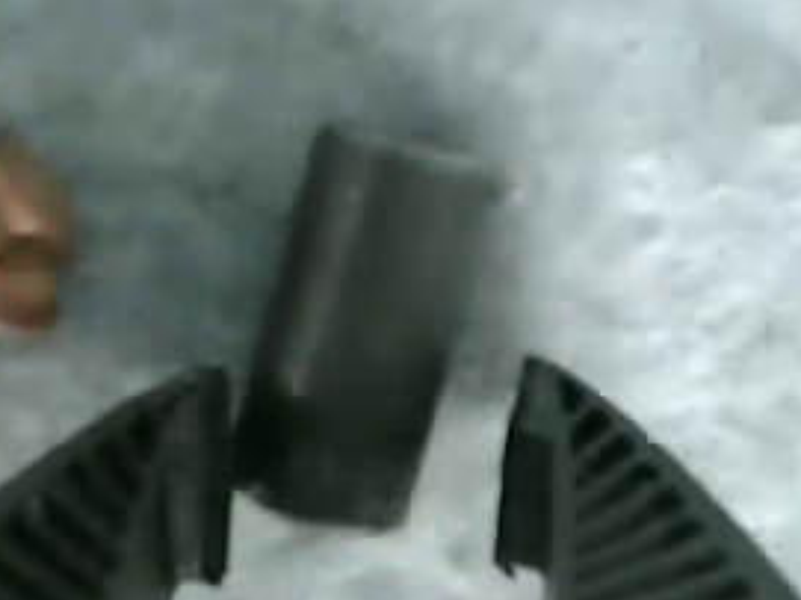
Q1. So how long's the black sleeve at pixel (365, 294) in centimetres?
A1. 3.5 cm

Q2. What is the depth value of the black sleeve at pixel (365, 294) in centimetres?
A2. 11.6 cm

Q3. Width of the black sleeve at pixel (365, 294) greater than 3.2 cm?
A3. nope

